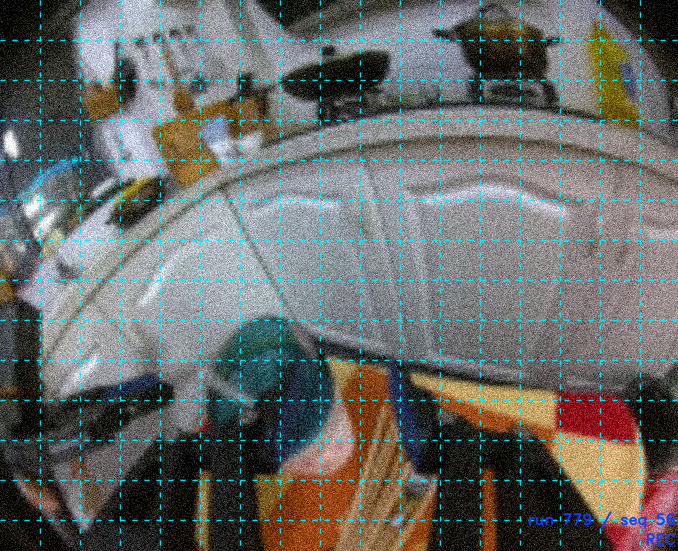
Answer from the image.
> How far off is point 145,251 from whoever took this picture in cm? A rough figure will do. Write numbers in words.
Forty-nine centimetres
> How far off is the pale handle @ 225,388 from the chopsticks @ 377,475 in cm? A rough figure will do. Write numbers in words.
Seventeen centimetres
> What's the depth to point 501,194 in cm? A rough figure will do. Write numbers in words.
Thirty-four centimetres
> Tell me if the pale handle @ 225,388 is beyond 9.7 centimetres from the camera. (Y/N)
Y
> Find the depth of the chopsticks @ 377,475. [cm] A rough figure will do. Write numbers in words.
Twenty-two centimetres
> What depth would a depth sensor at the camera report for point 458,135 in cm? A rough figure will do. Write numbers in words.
Twenty-nine centimetres
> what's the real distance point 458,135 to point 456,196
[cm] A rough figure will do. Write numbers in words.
Eleven centimetres
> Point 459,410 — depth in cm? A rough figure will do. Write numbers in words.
Twenty-five centimetres
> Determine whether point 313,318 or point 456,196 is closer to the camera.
Point 456,196
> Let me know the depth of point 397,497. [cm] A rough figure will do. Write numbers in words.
Twenty centimetres
